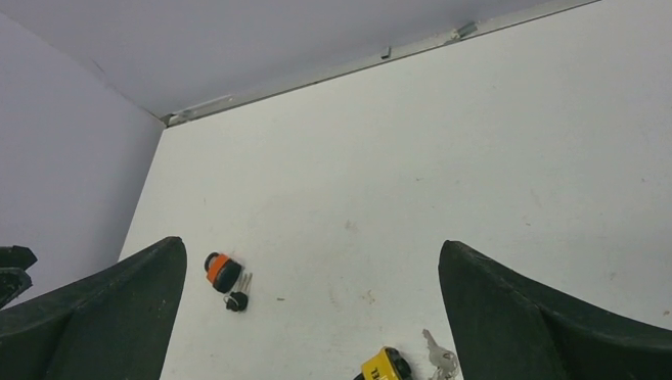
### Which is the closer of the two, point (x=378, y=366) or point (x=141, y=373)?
Point (x=141, y=373)

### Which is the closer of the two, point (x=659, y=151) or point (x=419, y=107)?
Point (x=659, y=151)

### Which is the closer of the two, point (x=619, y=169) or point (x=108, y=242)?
Point (x=619, y=169)

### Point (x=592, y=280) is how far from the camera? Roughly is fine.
40 cm

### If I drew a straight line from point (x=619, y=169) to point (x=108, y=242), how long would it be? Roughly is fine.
82 cm

